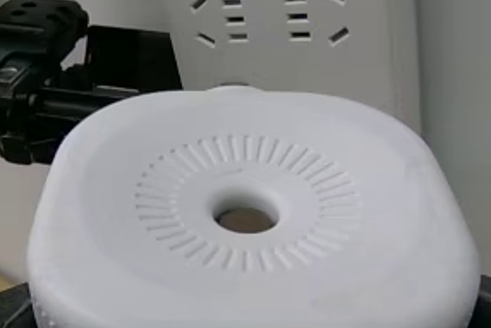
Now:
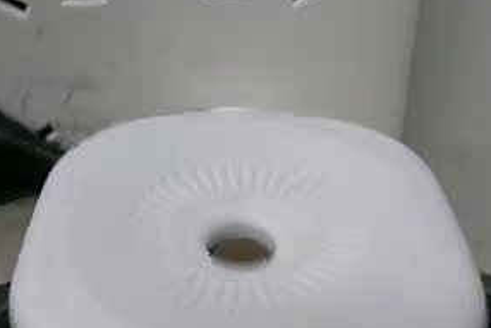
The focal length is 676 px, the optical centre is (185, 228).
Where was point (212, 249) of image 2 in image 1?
moved
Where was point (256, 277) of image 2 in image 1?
moved
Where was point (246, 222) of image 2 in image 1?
moved
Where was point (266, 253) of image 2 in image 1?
moved
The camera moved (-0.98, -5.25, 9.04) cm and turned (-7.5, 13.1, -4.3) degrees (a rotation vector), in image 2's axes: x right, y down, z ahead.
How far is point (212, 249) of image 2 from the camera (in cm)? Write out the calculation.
Match in image 1: it moved, so can't triangulate
Depth by eye ~ 8.7 cm
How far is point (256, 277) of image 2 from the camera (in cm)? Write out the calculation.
Match in image 1: it moved, so can't triangulate
Depth by eye ~ 7.8 cm
